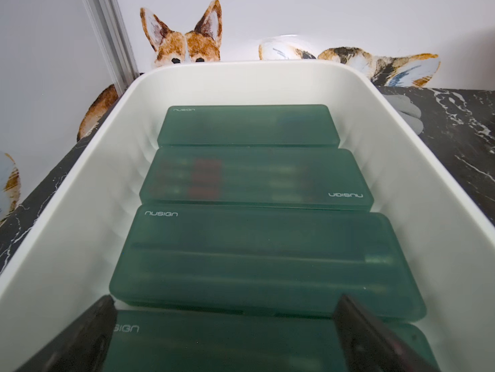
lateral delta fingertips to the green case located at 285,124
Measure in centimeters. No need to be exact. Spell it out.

Six centimetres right.

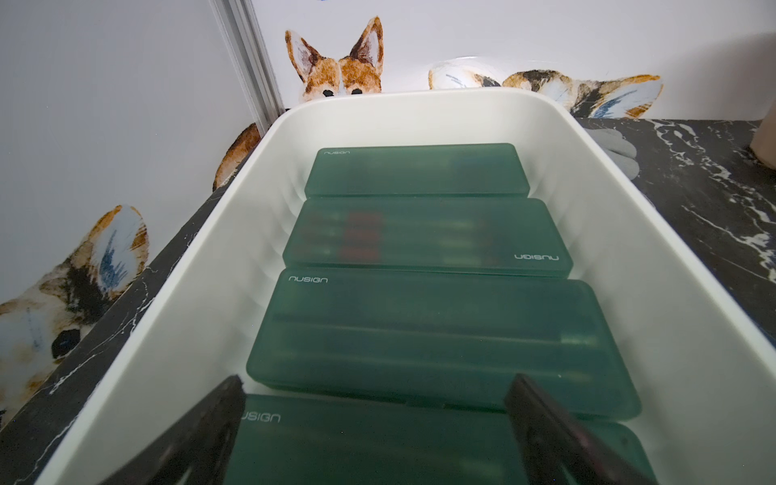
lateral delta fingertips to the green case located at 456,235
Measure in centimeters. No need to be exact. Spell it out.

Six centimetres right.

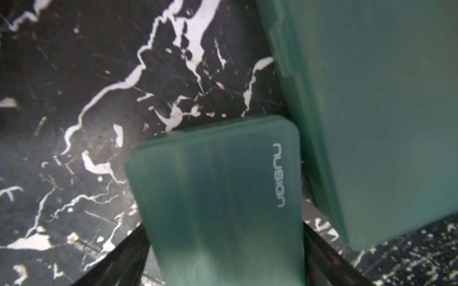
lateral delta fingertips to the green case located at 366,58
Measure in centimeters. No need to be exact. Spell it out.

Five centimetres right.

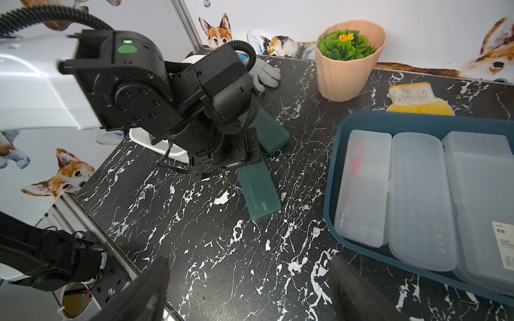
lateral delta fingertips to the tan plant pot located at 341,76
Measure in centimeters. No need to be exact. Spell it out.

Twenty centimetres right.

